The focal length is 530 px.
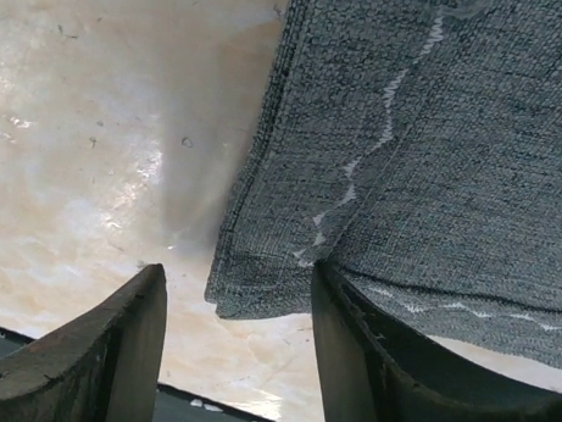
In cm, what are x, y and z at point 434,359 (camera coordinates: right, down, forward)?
(2.3, 2.3, 8.3)

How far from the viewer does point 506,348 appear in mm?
178

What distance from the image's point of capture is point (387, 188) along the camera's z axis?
124 millimetres

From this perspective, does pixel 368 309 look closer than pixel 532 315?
Yes

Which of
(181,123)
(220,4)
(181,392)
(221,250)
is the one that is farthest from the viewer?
(181,392)

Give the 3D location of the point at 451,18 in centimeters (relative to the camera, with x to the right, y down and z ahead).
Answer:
(2.9, -3.3, 9.1)

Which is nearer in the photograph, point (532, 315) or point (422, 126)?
point (422, 126)

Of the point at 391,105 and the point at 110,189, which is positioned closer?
the point at 391,105

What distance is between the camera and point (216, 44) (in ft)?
0.332

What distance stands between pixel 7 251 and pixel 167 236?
0.177 ft

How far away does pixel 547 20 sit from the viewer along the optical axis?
92mm

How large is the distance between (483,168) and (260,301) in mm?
77

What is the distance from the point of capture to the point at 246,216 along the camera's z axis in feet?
0.438

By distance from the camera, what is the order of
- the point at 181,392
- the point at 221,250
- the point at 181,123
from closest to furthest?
1. the point at 181,123
2. the point at 221,250
3. the point at 181,392

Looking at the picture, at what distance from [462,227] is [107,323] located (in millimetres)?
87

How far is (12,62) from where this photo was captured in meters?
0.105

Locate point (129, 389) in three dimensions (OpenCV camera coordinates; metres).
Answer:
(-0.028, 0.033, 0.098)

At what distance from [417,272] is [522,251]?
0.088ft

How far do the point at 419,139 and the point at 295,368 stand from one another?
13.4 centimetres

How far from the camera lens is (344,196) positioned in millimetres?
126

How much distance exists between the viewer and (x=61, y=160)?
128 mm

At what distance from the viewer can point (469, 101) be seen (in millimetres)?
105

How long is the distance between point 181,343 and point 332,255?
90 mm
